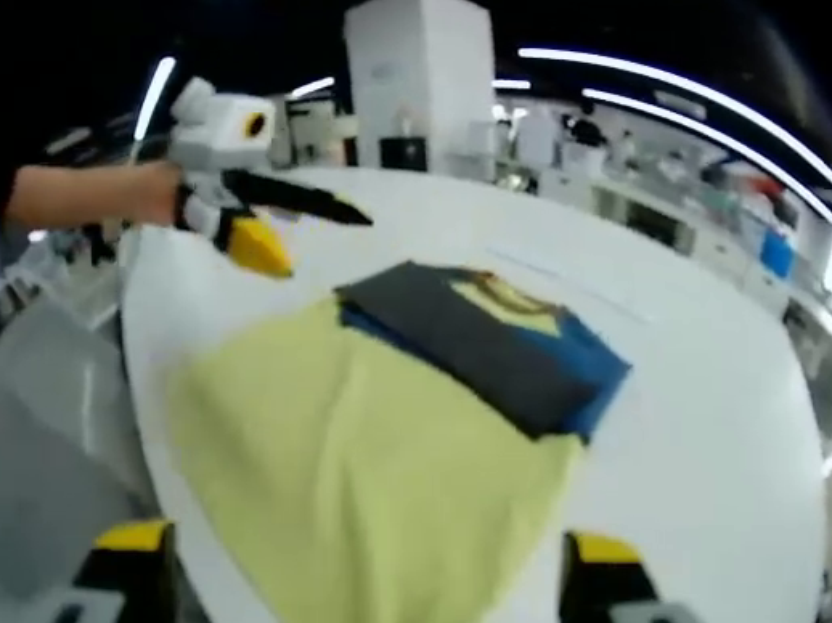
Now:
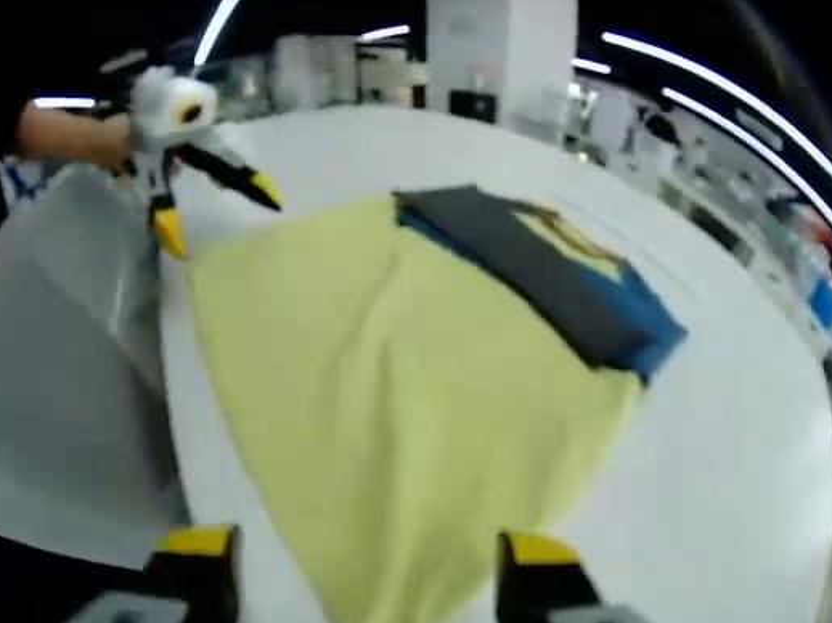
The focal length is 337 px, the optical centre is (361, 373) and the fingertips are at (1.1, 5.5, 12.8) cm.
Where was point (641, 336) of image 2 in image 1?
[582, 390]
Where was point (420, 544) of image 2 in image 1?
[401, 616]
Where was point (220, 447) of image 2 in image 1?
[215, 553]
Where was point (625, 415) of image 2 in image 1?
[568, 478]
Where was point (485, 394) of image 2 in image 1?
[436, 489]
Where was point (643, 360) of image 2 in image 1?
[585, 415]
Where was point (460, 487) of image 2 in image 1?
[424, 573]
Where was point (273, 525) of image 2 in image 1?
[275, 618]
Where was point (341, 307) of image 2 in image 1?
[301, 427]
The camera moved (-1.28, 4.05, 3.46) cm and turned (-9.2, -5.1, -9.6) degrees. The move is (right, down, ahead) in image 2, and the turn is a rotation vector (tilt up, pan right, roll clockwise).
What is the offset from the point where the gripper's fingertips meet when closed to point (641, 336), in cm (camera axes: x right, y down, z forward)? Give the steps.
Match in image 1: (582, 390)
Lens distortion: too large to triangulate
Estimated depth ~ 20.4 cm
Right of the camera ~ 22.9 cm
Down from the camera ~ -3.0 cm
Offset = (right, down, depth) - fingertips = (22.9, -3.0, 20.4) - (1.1, 5.5, 12.8) = (21.8, -8.5, 7.6) cm
Between the fingers? no
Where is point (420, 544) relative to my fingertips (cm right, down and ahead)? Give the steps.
Match in image 1: (401, 616)
Lens distortion: too large to triangulate
Estimated depth ~ 13.0 cm
Right of the camera ~ 2.5 cm
Down from the camera ~ 7.4 cm
Offset = (right, down, depth) - fingertips = (2.5, 7.4, 13.0) - (1.1, 5.5, 12.8) = (1.4, 1.9, 0.2) cm
Between the fingers? no
